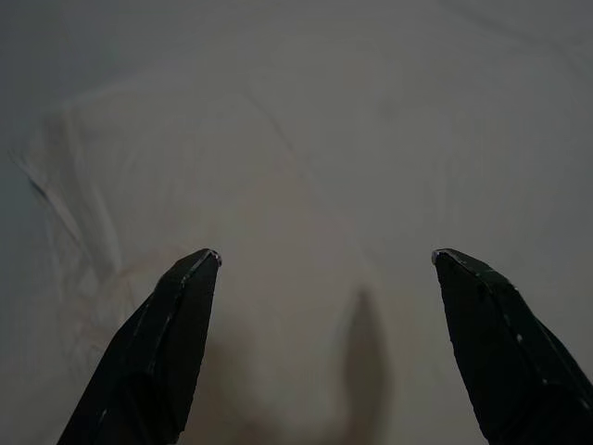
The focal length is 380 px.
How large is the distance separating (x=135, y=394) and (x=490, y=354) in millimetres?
70

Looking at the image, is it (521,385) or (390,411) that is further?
(390,411)

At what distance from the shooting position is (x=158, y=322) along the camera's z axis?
7.4cm

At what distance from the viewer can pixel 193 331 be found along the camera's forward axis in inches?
3.47

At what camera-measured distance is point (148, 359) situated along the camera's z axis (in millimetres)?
67

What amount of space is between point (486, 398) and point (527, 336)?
18 millimetres

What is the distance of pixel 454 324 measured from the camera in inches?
3.79

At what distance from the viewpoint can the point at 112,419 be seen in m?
0.06

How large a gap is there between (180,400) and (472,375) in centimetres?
6.5

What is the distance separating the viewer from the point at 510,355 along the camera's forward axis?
2.83 inches

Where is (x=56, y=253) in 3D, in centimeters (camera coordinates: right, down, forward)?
(-18.2, 2.4, 28.2)

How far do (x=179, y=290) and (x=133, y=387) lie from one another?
0.02 m

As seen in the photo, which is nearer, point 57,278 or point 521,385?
point 521,385

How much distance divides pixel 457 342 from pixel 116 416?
77mm

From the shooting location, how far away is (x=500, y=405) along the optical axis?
0.07 m

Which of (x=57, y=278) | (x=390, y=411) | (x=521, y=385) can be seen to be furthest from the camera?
(x=57, y=278)

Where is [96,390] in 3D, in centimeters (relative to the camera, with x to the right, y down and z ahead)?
(-3.5, 2.9, 6.5)

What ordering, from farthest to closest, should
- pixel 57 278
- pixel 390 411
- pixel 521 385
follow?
pixel 57 278
pixel 390 411
pixel 521 385

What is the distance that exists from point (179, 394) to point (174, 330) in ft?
0.04

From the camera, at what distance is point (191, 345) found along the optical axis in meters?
0.09

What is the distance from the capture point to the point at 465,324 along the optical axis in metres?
0.09

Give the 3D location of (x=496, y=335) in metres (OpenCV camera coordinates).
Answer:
(0.040, 0.023, 0.077)
